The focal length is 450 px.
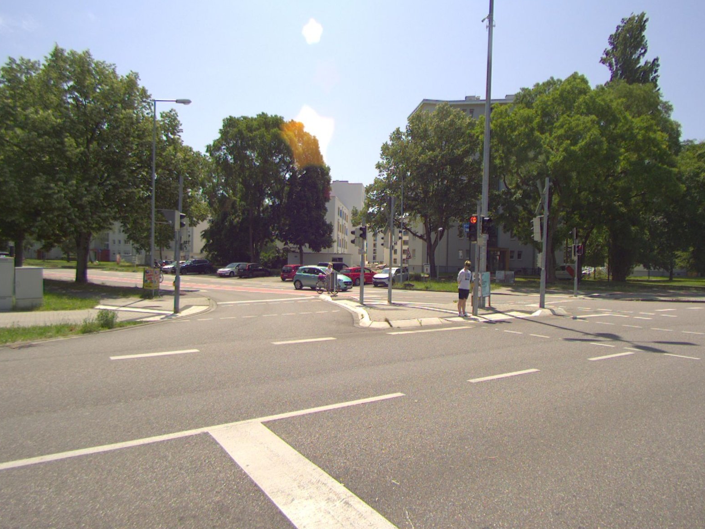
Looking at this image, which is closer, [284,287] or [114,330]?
[114,330]

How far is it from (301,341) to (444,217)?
45894mm

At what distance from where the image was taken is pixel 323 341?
8644 mm

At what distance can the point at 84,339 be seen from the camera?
8.46 meters

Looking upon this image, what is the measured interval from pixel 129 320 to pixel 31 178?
512 inches

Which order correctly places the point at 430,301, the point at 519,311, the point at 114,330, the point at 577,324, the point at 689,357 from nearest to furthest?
the point at 689,357 < the point at 114,330 < the point at 577,324 < the point at 519,311 < the point at 430,301

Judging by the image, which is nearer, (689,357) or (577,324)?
(689,357)

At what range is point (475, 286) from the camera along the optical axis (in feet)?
55.1

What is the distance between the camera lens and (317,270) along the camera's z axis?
27.1 meters

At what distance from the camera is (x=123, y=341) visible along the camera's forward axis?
8283 mm

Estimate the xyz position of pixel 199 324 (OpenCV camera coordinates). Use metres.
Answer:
(-3.76, 1.41, 10.80)

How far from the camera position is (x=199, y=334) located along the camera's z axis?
918 cm

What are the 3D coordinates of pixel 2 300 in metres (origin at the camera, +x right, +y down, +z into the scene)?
(-11.24, 1.11, 13.78)

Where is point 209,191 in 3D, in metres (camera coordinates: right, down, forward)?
(-19.79, -9.68, 60.64)

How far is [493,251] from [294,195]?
27.9 metres

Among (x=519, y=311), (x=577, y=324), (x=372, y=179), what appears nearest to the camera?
(x=577, y=324)

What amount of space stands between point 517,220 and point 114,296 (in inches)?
1768

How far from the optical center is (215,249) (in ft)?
235

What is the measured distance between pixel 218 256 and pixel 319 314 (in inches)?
2360

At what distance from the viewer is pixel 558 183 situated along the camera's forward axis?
1496 inches

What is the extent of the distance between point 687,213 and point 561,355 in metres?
36.1

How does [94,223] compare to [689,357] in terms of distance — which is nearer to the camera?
[689,357]

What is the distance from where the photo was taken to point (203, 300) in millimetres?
17874
